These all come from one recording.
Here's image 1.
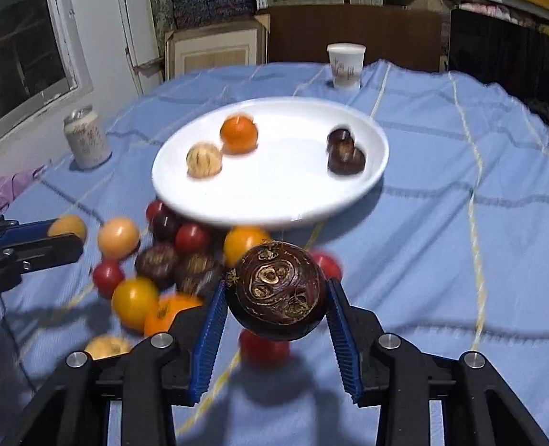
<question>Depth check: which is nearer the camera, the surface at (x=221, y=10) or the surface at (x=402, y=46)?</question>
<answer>The surface at (x=402, y=46)</answer>
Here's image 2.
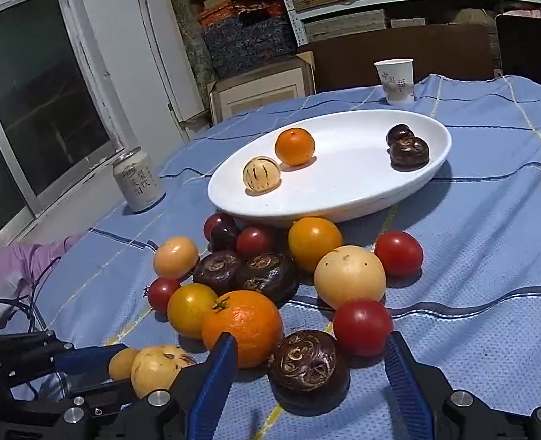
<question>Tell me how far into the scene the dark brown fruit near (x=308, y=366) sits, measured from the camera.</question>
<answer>0.129 m</answer>
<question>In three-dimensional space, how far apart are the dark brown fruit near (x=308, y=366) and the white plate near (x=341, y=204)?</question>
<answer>0.113 m</answer>
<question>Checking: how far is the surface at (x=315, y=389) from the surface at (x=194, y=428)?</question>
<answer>0.072 m</answer>
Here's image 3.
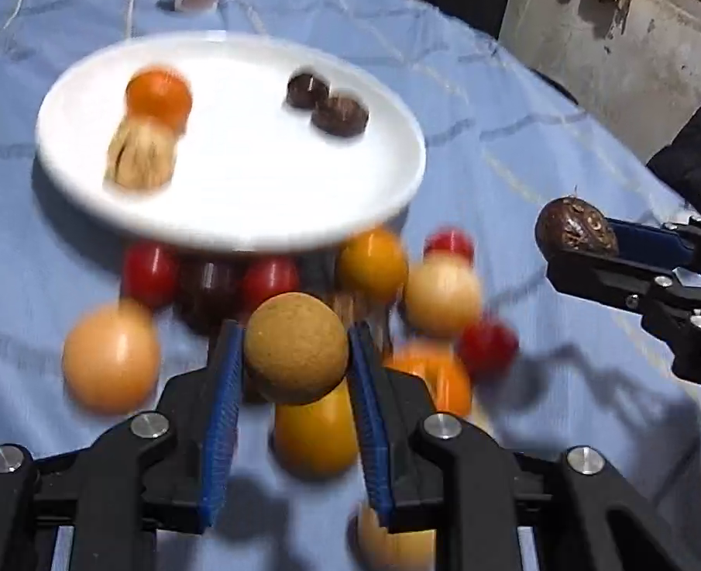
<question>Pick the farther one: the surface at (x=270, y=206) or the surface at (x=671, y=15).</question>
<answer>The surface at (x=671, y=15)</answer>
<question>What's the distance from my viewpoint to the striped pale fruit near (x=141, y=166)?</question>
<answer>0.233 m</answer>
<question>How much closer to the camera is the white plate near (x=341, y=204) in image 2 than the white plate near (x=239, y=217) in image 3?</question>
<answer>0.055 m</answer>
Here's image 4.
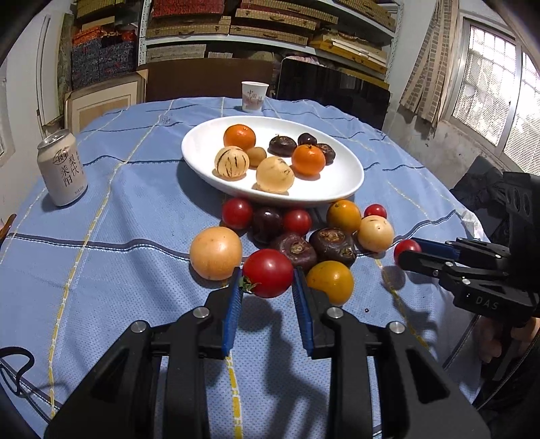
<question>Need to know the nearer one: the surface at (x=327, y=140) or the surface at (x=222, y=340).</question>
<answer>The surface at (x=222, y=340)</answer>
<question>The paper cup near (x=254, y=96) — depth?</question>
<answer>0.466 m</answer>
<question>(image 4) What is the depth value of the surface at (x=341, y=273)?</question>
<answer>0.139 m</answer>
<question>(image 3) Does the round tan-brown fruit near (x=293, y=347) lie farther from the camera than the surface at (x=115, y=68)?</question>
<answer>No</answer>
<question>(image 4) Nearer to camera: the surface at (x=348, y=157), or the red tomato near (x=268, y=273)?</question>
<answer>The red tomato near (x=268, y=273)</answer>
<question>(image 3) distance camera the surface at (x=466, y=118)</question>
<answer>0.404 m</answer>
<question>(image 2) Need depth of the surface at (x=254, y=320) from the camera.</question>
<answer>0.153 m</answer>
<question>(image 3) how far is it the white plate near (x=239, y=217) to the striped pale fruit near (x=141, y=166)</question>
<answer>0.062 m</answer>
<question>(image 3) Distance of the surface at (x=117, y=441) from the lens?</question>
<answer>0.071 m</answer>
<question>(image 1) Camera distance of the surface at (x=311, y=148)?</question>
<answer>0.341 m</answer>
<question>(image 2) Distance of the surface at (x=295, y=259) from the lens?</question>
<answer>0.206 m</answer>
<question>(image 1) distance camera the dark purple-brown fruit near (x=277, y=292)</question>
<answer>0.106 m</answer>
